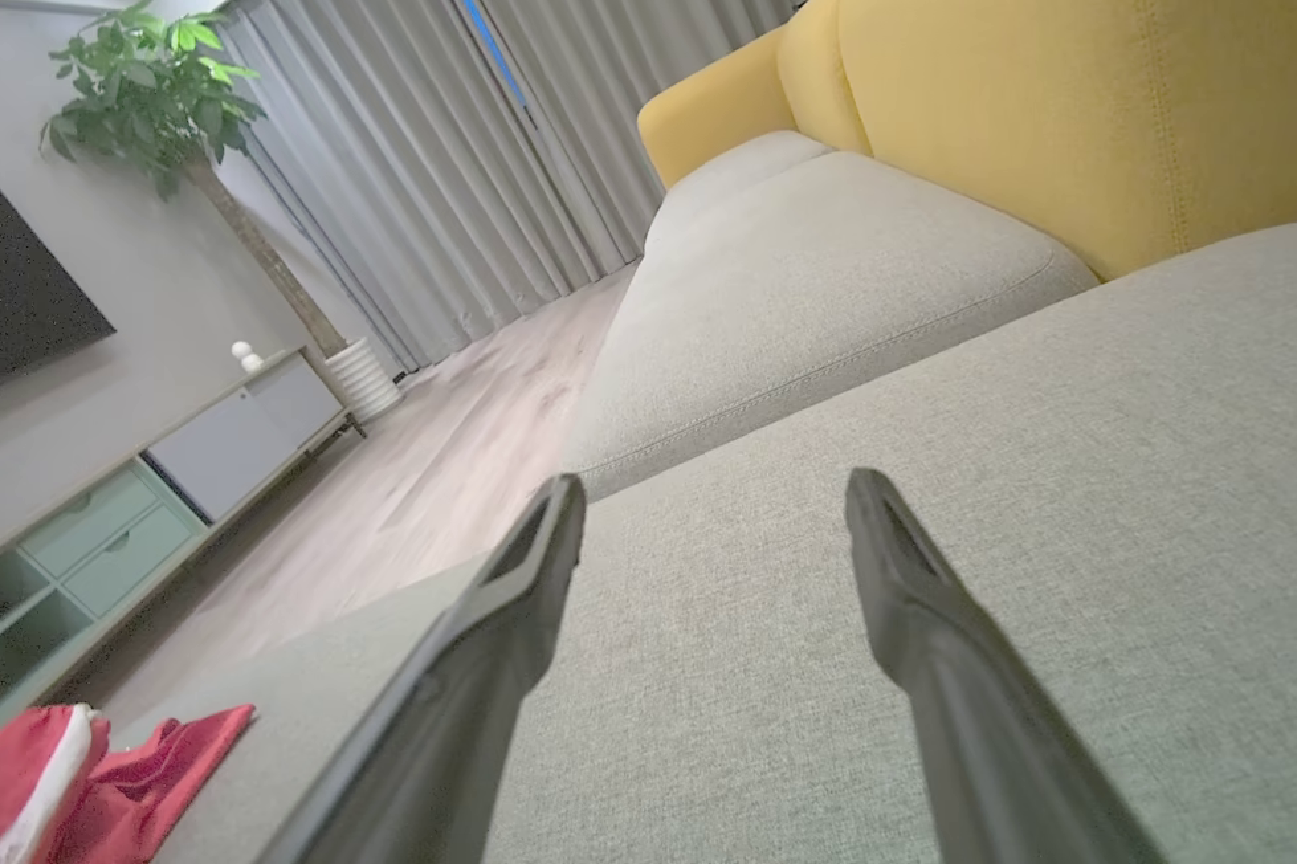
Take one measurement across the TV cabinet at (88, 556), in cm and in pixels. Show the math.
True size ≈ 36.4 cm
Opposite edges: (53, 506), (131, 615)
Apparent size = √((131 − 53)² + (615 − 506)²) = 134 px
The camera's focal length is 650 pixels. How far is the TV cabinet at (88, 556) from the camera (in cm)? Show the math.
Distance = focal length × true size ÷ apparent size = 650 × 36.4 ÷ 134 = 176.6 cm
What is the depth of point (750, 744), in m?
0.24
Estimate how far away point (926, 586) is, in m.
0.09
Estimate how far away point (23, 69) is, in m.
2.40
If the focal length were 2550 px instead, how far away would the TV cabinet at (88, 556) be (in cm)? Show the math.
Distance = focal length × true size ÷ apparent size = 2550 × 36.4 ÷ 134 = 692.7 cm
